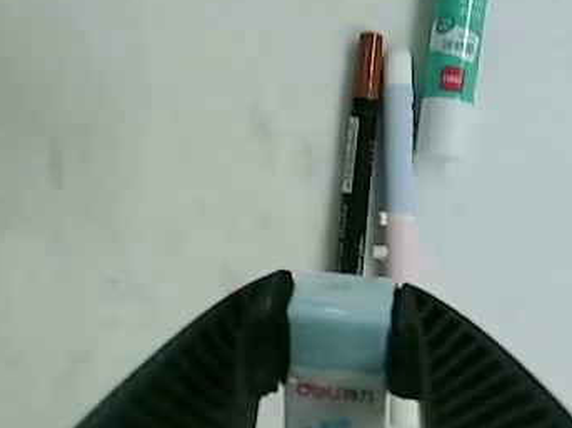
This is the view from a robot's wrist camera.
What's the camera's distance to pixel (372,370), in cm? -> approximately 12.8 centimeters
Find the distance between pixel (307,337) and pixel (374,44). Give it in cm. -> approximately 18.4 centimeters
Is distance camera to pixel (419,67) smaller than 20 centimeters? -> no
